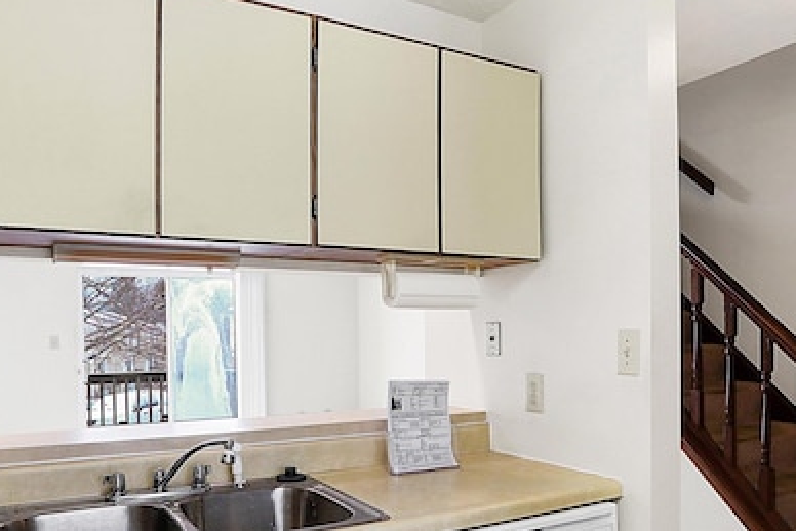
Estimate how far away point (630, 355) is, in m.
1.873
